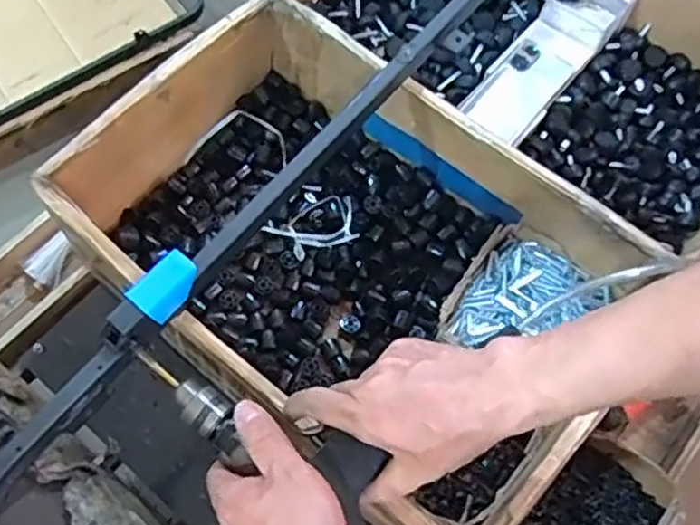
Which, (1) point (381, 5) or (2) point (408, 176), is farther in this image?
(1) point (381, 5)

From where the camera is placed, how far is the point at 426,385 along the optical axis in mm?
501

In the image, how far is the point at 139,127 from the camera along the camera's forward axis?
2.392 ft

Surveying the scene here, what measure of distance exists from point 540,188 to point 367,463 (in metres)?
0.333

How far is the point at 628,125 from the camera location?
2.925 feet

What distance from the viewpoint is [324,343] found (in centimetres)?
77.4

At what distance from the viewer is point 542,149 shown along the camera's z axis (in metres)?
0.854

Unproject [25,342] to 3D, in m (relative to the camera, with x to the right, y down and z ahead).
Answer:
(-0.372, 0.092, 0.804)

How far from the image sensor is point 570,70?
34.73 inches

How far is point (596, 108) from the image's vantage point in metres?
0.885

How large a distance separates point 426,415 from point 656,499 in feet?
1.196

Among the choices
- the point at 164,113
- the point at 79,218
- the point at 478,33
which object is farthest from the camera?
the point at 478,33

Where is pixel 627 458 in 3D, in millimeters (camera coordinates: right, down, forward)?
(272, 193, 728)

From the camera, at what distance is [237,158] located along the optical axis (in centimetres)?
84.0

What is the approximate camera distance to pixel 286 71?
877 millimetres

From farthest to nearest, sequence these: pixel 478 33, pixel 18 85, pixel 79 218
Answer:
pixel 18 85 → pixel 478 33 → pixel 79 218

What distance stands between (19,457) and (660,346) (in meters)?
0.439

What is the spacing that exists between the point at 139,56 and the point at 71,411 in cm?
130.5

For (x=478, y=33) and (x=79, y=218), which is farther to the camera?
(x=478, y=33)

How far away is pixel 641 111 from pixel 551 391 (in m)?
0.550

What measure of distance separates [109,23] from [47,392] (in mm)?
1225

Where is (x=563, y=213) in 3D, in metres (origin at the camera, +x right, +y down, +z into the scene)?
(0.206, -0.048, 0.709)
